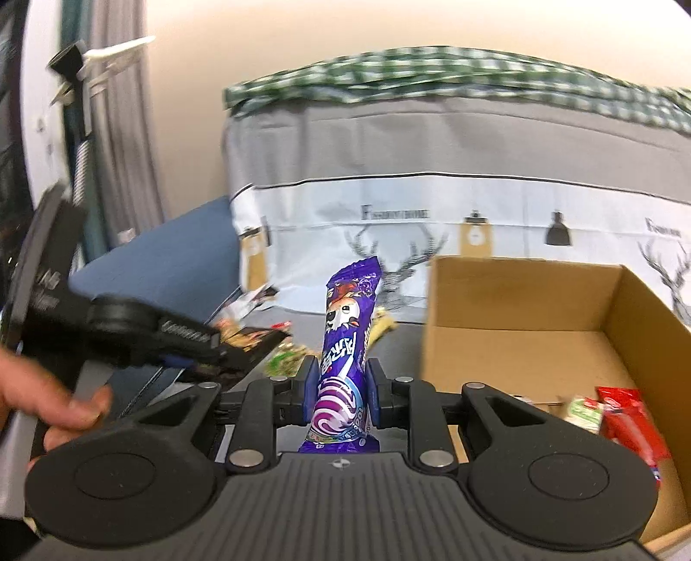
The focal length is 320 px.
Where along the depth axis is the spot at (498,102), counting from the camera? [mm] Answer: 492 mm
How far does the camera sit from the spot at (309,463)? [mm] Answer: 56 mm
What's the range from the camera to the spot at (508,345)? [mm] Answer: 368 mm
